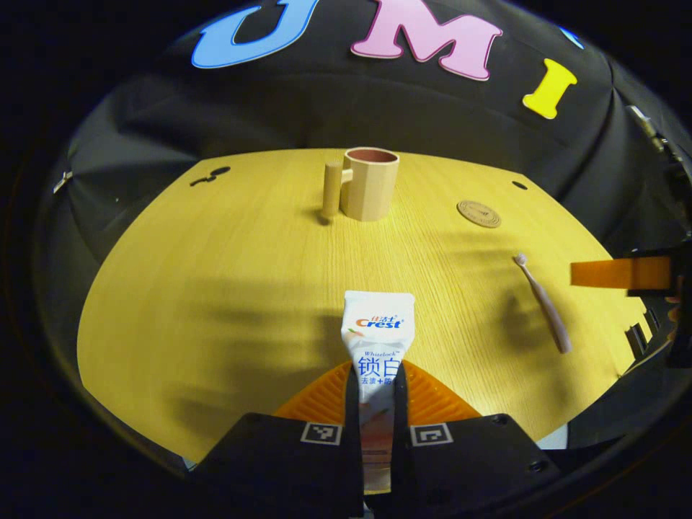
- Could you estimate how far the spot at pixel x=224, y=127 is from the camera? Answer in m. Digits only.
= 0.454
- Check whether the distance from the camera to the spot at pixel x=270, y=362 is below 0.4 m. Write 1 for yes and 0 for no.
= 1
